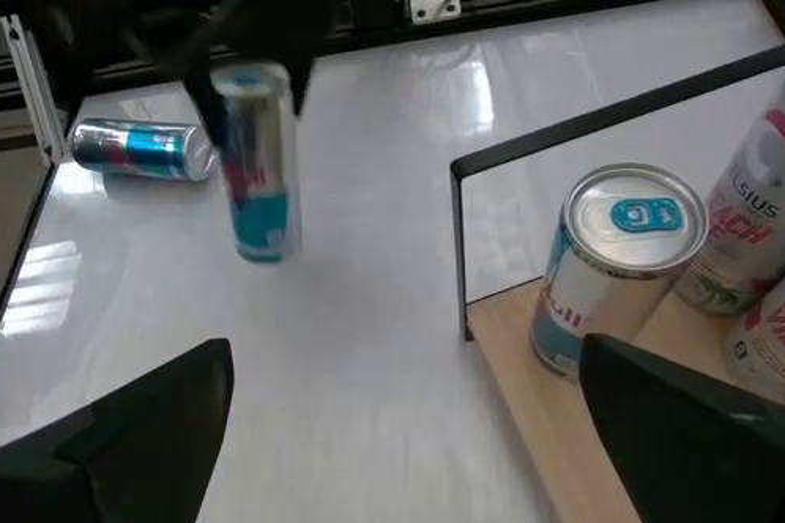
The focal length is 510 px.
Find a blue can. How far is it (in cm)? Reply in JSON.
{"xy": [613, 270], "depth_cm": 19.2}
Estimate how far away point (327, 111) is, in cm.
51.6
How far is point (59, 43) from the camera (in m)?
0.556
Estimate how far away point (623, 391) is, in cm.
9.1
